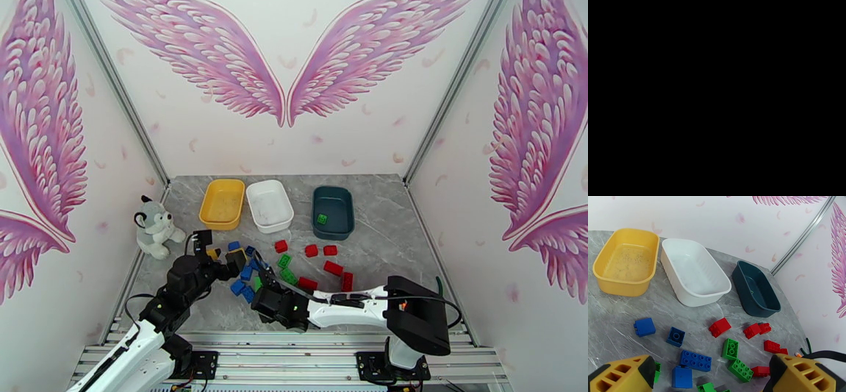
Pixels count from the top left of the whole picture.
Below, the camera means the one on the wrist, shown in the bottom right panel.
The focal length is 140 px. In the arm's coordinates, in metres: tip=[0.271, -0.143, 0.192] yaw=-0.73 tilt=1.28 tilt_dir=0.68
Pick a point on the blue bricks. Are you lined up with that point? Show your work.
Blue bricks: at (696, 360)
Going straight down, the gripper lands at: (668, 381)
Error right in the image ≈ 0.048 m
Error up in the image ≈ 0.053 m
Image right, in the arm's axes = (cos(yaw), sin(yaw)) = (cos(-0.73), sin(-0.73)) = (0.745, -0.667)
Image up, in the arm's axes = (-sin(yaw), cos(yaw)) = (0.667, 0.745)
Move = error right * image right + error up * image up = 0.048 * (0.745, -0.667) + 0.053 * (0.667, 0.745) = (0.071, 0.007) m
Target = tip + move = (0.271, -0.143) + (0.071, 0.007) = (0.342, -0.136) m
Distance to move = sqrt(0.071^2 + 0.007^2) = 0.071 m
Lined up (within 0.02 m)? 0.071 >= 0.02, so no
